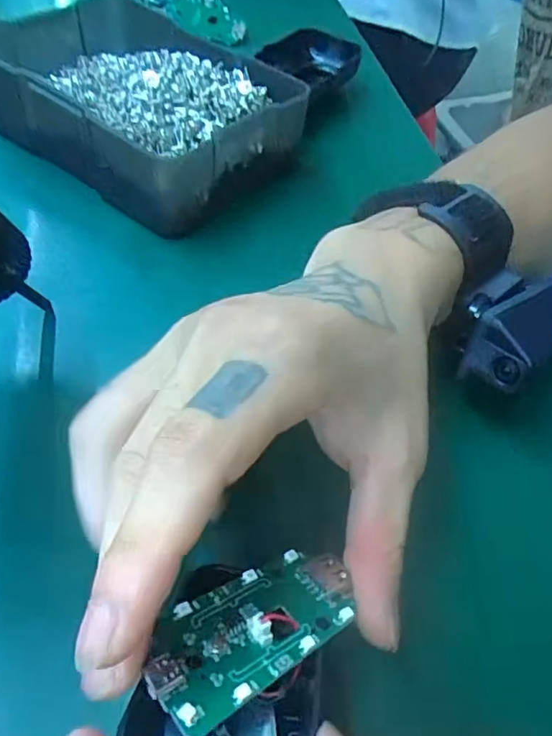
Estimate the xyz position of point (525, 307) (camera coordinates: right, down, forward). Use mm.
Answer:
(103, -25, 227)

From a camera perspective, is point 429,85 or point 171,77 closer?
point 171,77

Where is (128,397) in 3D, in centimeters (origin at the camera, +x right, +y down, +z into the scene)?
(-4.0, 0.8, 15.7)

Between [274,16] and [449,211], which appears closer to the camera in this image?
[449,211]

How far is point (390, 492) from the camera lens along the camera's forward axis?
167 mm

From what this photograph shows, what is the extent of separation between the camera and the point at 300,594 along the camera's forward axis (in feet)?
0.540

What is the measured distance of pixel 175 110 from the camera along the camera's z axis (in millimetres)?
302

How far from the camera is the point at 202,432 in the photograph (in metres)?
0.124

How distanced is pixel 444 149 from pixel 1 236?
4.693 feet

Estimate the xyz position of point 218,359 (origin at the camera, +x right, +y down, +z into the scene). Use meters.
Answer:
(-0.015, -0.002, 0.147)

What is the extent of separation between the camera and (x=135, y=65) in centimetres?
32.9

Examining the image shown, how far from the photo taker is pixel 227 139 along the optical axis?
0.284 m

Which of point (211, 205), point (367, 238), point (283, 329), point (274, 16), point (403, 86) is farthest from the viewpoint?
point (403, 86)

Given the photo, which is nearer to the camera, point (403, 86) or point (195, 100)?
point (195, 100)

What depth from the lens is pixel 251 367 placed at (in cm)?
13.7

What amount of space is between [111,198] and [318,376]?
0.204 m

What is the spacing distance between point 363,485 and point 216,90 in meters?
0.247

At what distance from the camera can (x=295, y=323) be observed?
0.480ft

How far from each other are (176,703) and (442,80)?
975 millimetres

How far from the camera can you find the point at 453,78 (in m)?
0.906

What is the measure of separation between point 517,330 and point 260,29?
52.6 cm

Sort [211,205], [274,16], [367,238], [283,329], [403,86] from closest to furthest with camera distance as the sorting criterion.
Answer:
[283,329] → [367,238] → [211,205] → [274,16] → [403,86]

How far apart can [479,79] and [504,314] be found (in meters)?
1.492
